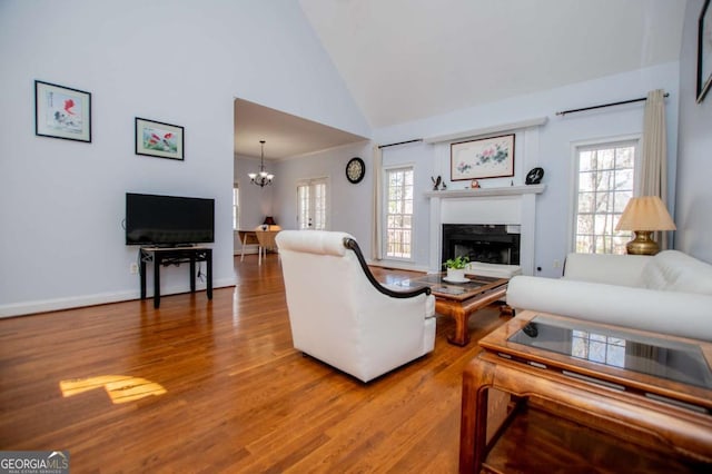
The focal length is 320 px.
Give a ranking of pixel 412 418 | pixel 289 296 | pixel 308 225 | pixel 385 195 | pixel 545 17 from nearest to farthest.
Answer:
pixel 412 418 → pixel 289 296 → pixel 545 17 → pixel 385 195 → pixel 308 225

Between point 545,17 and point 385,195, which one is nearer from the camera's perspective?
point 545,17

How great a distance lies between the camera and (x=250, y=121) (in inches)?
227

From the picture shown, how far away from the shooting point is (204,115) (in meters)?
4.29

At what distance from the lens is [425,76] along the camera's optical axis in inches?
213

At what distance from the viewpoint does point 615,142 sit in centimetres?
430

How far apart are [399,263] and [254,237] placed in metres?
3.75

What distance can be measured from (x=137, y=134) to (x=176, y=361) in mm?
2884

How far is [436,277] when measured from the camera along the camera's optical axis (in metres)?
3.54

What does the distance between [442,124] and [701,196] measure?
397 centimetres

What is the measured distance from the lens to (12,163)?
306cm

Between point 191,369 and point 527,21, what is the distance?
5.33 metres

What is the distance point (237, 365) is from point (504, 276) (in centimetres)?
327

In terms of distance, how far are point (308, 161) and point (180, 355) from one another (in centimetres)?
671

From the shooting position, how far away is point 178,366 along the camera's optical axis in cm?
214

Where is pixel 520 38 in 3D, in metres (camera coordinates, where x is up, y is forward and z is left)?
(2.69, 4.38, -2.23)

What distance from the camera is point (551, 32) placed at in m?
4.18

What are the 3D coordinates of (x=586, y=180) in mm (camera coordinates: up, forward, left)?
(792, 4555, -3253)

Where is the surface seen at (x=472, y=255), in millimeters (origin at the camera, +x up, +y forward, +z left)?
(-323, 5695, -2048)

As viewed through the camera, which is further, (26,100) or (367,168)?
(367,168)

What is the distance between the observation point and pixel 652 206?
2994 millimetres

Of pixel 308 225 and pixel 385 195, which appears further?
pixel 308 225

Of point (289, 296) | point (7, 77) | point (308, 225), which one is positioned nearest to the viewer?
point (289, 296)
